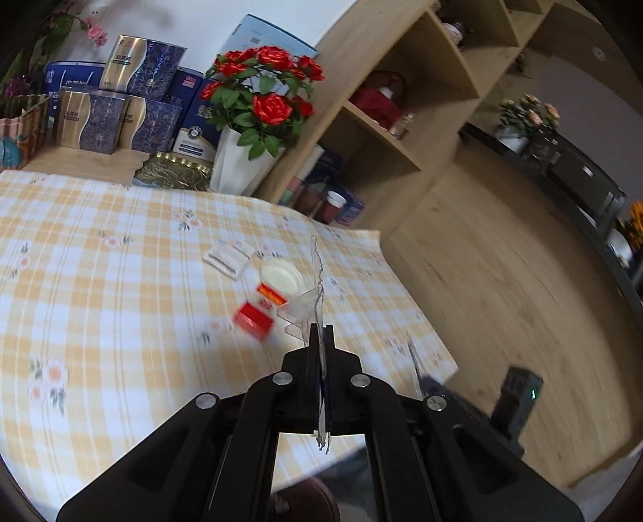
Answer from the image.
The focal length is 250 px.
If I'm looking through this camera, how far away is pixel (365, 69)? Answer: About 428 millimetres.
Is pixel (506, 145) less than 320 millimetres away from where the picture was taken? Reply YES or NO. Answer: NO
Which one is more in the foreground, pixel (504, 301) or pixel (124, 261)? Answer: The nearer one is pixel (124, 261).
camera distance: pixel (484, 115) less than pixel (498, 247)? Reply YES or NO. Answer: NO
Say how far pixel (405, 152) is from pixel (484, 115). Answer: Around 604 millimetres.
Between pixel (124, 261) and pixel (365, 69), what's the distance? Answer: I get 612 millimetres.
